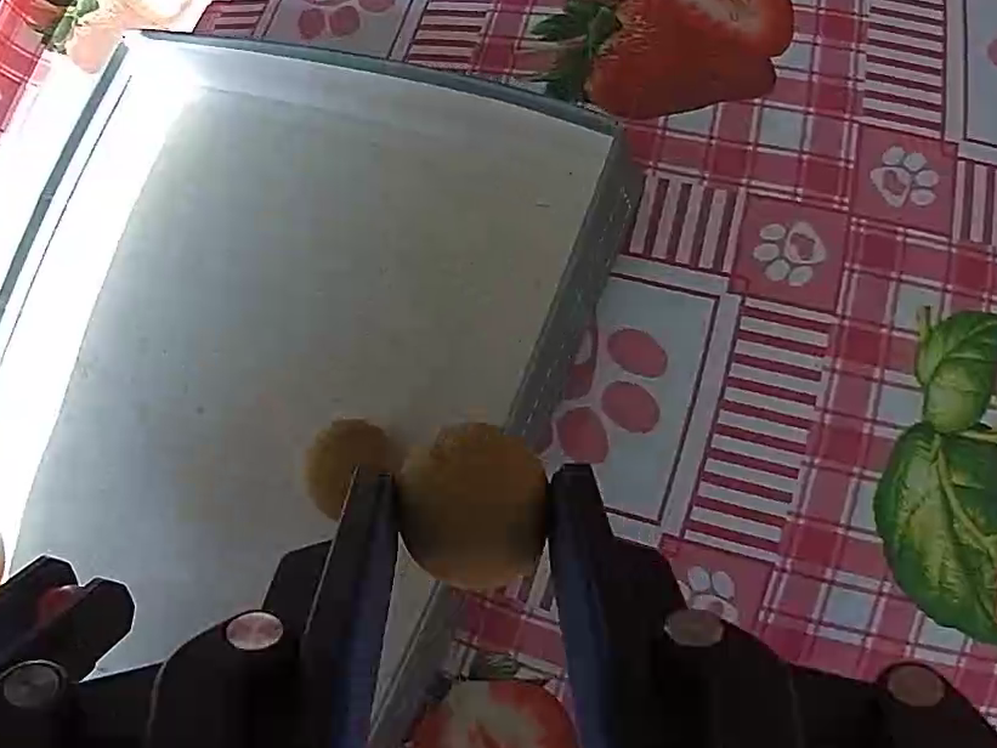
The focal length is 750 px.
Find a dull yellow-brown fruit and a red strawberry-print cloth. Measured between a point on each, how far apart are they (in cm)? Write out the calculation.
Dull yellow-brown fruit: pixel (476, 483), depth ≈ 11.0 cm
Red strawberry-print cloth: pixel (915, 160), depth ≈ 17.6 cm
Difference across the image ≈ 13.8 cm
Depth difference = 17.6 − 11.0 = 6.6 cm
Total distance = √(difference across the image² + depth difference²) = √(13.8² + 6.6²) = 15.3 cm
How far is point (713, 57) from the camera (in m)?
0.206
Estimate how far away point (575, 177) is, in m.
0.208
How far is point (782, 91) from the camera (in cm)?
19.6
